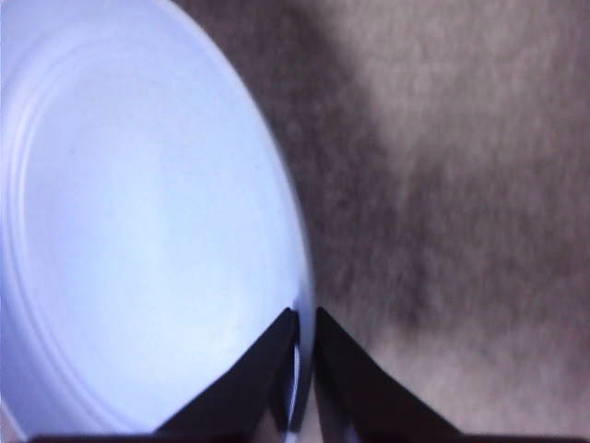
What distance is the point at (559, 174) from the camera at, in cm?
10.1
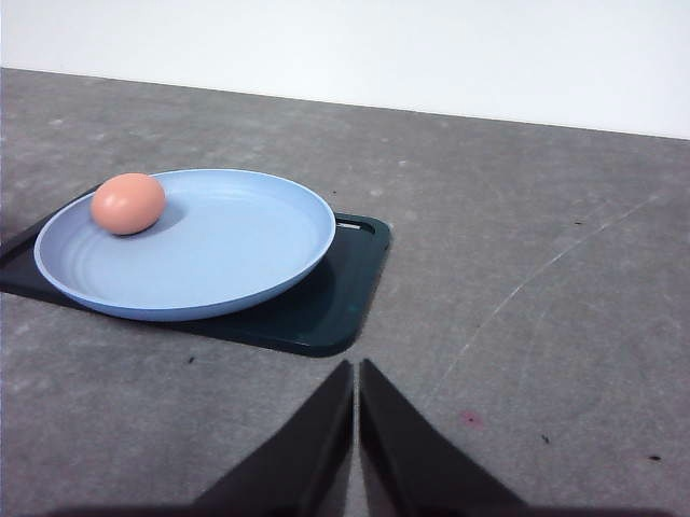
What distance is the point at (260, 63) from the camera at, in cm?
72.4
